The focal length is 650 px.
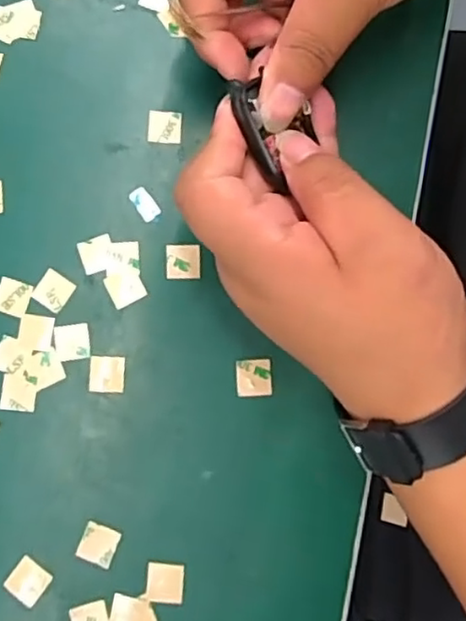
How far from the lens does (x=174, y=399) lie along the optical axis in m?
0.297

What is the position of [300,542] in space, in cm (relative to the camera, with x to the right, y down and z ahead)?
(2.7, 9.6, 30.4)

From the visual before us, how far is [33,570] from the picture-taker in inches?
11.53

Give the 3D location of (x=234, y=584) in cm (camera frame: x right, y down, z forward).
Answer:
(-0.2, 11.3, 30.0)

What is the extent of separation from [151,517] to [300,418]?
0.077 meters

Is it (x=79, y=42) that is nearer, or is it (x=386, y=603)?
(x=79, y=42)

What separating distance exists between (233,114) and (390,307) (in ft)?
0.304

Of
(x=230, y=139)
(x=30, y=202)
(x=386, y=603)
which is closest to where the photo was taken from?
(x=230, y=139)

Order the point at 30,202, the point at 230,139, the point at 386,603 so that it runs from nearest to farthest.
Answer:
the point at 230,139 < the point at 30,202 < the point at 386,603

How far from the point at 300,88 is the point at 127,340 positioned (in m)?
0.134

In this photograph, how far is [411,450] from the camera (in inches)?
9.63

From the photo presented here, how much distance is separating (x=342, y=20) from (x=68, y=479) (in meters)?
0.221

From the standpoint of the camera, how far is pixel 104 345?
0.963 feet

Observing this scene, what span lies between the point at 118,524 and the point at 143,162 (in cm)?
16.0

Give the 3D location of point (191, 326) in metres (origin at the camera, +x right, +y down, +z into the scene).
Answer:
(-0.020, 0.006, 0.298)

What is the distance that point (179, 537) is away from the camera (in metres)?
0.298

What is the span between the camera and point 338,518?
304mm

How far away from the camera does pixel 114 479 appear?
11.56 inches

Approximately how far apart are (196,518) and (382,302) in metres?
0.133

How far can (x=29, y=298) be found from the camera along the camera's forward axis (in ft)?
0.949

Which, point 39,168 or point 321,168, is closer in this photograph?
point 321,168

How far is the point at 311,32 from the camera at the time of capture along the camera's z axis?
23.7cm
